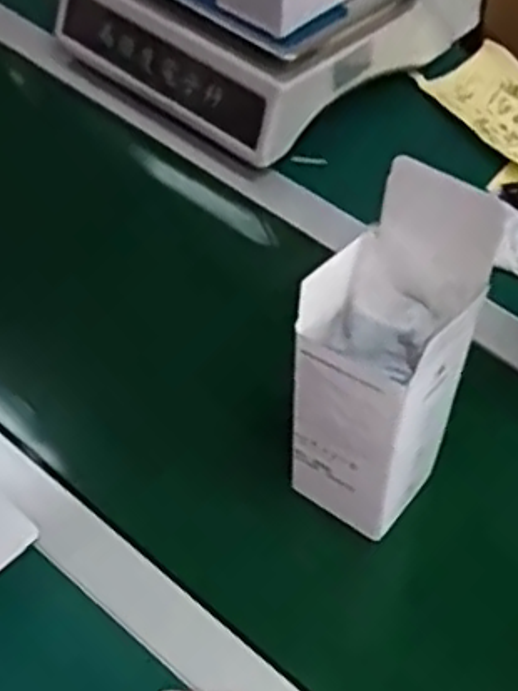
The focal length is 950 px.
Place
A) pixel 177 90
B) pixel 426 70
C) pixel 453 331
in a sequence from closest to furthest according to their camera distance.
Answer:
pixel 453 331, pixel 177 90, pixel 426 70

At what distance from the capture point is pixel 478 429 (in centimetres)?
78.0

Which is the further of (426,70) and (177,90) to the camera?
(426,70)

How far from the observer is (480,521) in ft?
2.573

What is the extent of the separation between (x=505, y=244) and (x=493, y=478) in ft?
0.642

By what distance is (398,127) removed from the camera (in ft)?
2.975

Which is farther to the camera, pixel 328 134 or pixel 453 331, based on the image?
pixel 328 134

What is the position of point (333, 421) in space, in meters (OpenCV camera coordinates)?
(0.046, 0.047, 0.577)

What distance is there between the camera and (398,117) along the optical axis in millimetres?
911

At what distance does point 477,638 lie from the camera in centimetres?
78.2

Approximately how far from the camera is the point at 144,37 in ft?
2.871

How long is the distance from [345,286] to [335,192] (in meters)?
0.366

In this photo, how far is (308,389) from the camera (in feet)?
1.888

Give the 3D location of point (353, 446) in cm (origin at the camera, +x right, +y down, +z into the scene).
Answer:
(5.8, 6.2, 57.5)

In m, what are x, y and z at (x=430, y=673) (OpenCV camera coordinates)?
(0.146, 0.281, 0.791)

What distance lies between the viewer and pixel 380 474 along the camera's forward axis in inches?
22.56

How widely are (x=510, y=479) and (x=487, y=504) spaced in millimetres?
30

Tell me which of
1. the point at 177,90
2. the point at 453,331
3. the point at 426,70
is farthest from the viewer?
the point at 426,70

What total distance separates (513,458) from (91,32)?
550 mm

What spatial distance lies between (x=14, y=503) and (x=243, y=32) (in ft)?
1.445

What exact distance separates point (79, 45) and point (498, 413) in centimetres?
53.4

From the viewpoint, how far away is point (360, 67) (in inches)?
33.93
